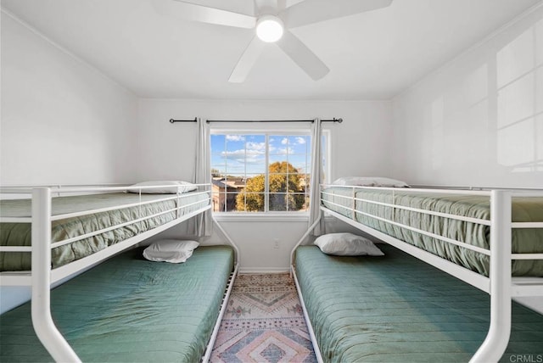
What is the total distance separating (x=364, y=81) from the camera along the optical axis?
2604 millimetres

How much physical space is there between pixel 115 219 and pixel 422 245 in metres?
1.63

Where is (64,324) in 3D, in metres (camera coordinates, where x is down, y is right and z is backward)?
(0.86, -1.25, -1.37)

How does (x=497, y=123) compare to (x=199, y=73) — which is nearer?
(x=497, y=123)

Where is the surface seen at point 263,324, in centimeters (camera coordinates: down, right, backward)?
(127, -7, -202)

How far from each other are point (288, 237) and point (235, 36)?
2.41 metres

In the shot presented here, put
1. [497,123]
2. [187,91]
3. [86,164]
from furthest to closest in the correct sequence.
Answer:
[187,91], [86,164], [497,123]

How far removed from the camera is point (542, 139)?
4.87 feet

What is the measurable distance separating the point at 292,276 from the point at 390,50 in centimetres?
269

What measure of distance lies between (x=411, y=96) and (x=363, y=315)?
8.52ft

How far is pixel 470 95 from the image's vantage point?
78.8 inches

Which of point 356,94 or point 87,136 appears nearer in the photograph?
point 87,136

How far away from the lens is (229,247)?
300cm

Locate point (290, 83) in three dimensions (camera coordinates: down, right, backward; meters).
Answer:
(-1.13, 0.22, -2.62)

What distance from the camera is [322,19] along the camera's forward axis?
1264 millimetres

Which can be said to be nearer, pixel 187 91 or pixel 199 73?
pixel 199 73

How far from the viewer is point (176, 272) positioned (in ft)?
7.09

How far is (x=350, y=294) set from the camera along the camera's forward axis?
1668mm

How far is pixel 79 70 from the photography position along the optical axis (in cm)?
219

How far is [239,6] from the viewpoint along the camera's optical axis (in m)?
1.48

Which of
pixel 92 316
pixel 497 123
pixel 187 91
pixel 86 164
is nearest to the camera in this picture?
pixel 92 316

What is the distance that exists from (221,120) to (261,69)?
1.06 m

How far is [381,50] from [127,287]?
9.62 ft
